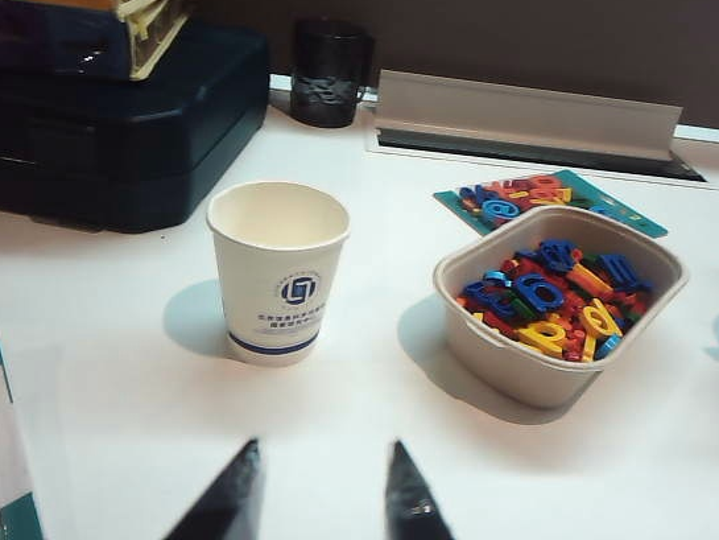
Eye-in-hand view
1. How far to go forward till I'm level with the paper cup? [inches] Digits only.
7.1
2. How far left or right should I steer the arm to line up with the paper cup? [inches] Digits only. Positive means left.
+1.7
3. How far is the dark case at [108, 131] laterally from where the fingertips are? [inches] Digits only. Positive means left.
+6.7
4. Tell me the distance from the viewpoint to the beige tray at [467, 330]. [inches] Digits only.
13.0
5. Should the end effector go left or right so it's aligned with the beige tray?
right
6. How far back from the lens is the dark case? [inches] Digits only.
15.2
